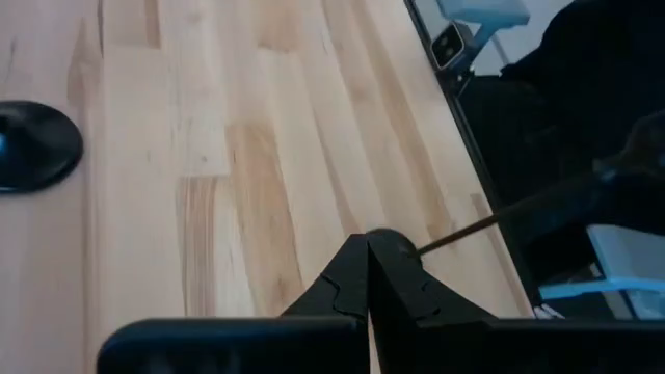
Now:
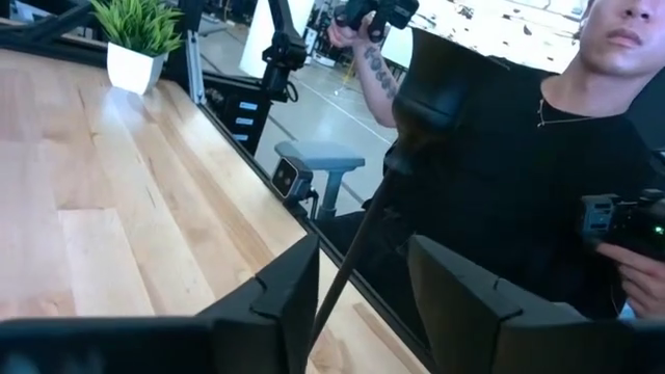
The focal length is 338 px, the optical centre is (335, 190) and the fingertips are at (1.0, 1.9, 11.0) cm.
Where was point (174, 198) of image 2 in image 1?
[342, 50]
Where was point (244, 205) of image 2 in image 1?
[400, 68]
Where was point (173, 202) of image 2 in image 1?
[341, 53]
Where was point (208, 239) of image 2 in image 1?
[366, 100]
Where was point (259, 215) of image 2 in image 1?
[411, 83]
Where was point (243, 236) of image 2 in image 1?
[395, 104]
